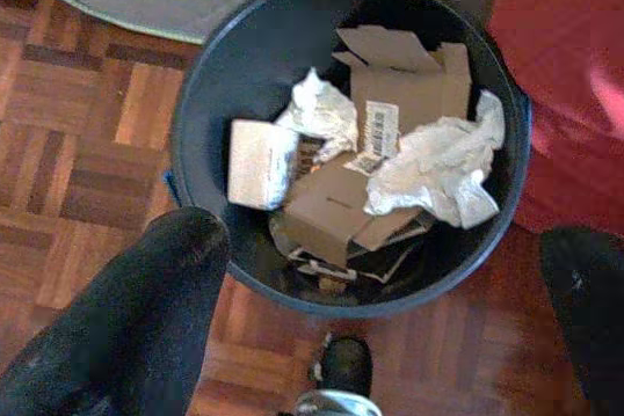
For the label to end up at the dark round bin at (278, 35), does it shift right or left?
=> left
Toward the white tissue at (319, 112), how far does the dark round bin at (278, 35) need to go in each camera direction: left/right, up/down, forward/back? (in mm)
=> 28 mm right, 53 mm down, 91 mm forward
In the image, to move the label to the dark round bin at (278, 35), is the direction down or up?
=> up
